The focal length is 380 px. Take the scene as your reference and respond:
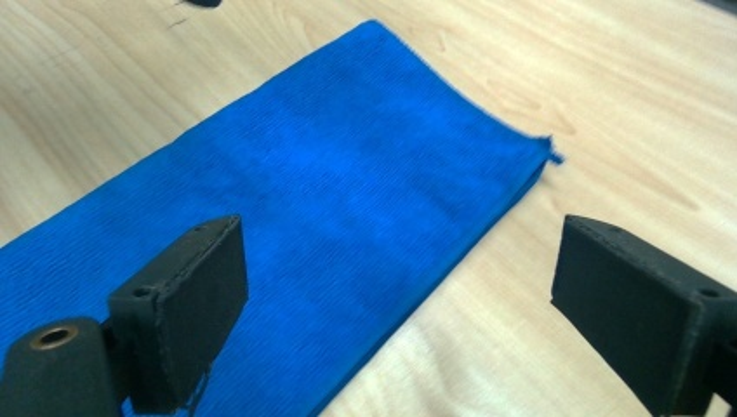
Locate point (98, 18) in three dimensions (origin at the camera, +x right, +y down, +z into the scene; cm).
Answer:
(-19.1, -13.4, 26.5)

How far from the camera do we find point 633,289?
0.071 metres

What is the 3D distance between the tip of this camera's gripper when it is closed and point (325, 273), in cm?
6.9

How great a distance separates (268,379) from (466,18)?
0.264 meters

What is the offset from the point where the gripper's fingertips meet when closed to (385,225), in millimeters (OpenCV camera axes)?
(-1, 2, 70)

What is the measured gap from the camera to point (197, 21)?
26.6 cm

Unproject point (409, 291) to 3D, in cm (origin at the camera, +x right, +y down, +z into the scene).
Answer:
(1.8, 3.7, 16.8)

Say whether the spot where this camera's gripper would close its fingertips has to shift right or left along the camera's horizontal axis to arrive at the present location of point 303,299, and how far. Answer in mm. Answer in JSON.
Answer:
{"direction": "left", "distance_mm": 37}

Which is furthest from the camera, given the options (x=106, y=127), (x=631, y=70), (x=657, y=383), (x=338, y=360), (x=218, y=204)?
(x=631, y=70)

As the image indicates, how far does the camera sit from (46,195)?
0.193 metres

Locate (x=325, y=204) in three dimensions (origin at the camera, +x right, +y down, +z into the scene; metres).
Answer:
(-0.021, -0.002, 0.188)

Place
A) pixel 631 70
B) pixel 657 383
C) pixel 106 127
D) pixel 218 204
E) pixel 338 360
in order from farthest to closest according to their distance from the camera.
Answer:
1. pixel 631 70
2. pixel 106 127
3. pixel 218 204
4. pixel 338 360
5. pixel 657 383

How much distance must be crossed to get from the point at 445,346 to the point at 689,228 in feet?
0.465

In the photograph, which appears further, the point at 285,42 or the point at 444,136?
the point at 285,42

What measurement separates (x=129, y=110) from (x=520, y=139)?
225 mm

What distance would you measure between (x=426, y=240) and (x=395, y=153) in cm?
5.1

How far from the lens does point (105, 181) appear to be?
198 millimetres

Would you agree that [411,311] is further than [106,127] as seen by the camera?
No

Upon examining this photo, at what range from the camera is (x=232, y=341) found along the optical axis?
6.03 inches

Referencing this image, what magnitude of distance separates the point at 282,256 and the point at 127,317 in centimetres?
11.4

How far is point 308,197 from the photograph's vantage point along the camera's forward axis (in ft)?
0.625

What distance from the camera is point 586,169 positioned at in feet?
0.678

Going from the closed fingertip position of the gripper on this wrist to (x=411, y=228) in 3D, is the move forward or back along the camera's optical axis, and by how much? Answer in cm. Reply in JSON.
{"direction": "forward", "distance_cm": 6.8}

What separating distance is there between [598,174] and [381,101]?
0.414 ft

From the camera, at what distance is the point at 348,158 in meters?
0.200

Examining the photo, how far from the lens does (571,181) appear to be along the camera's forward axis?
0.203m

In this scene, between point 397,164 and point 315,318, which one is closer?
point 315,318
